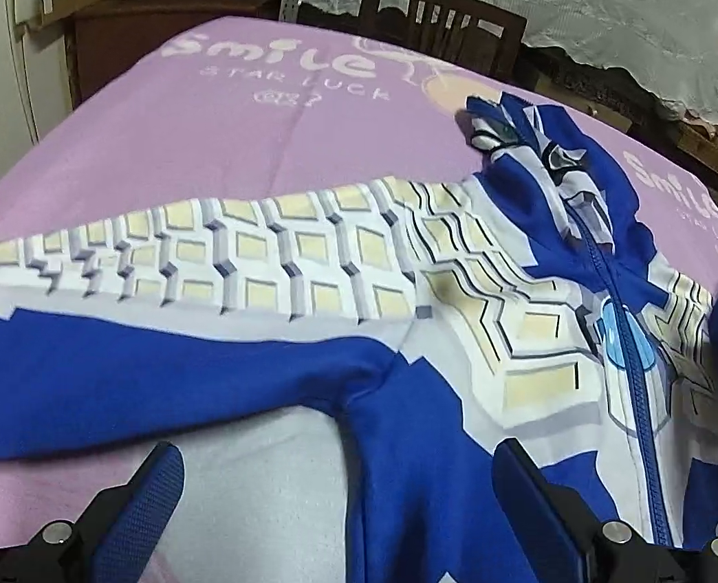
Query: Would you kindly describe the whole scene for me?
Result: A blue and white zip-up top with cream-coloured panels is spread out on a pink surface printed with white lettering. Two dark gripper fingers reach in from the bottom of the view. Behind the surface there are some wooden furniture and a pale, draped cloth.
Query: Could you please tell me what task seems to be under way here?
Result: It looks like a gripper is about to handle or fold a piece of clothing that has been laid out flat.
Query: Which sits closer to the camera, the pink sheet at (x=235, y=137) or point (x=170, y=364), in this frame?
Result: Point (x=170, y=364)
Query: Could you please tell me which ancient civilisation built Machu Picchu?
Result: The Inca
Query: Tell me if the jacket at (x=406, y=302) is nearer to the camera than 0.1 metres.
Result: No
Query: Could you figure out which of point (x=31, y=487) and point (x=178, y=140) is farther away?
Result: Point (x=178, y=140)
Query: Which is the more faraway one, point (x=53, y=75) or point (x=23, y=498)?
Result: Point (x=53, y=75)
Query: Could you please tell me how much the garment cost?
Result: I'm afraid I can't tell what it cost from the photo.
